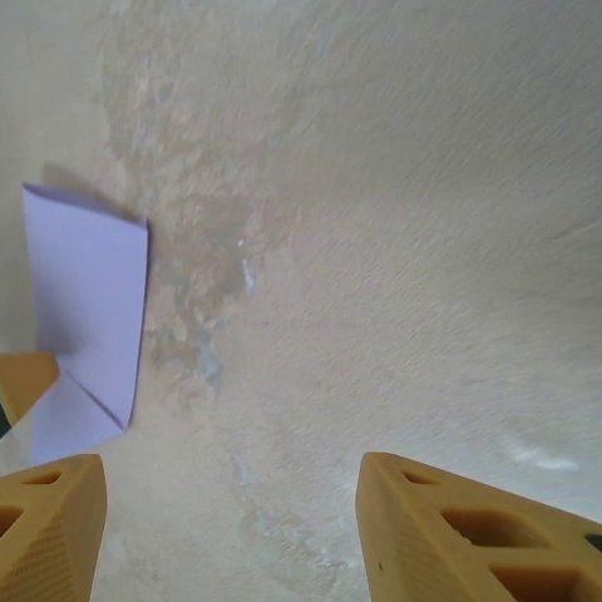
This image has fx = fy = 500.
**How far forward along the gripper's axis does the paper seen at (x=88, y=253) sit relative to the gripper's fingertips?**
15.5 cm

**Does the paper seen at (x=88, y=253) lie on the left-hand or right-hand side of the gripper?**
Left

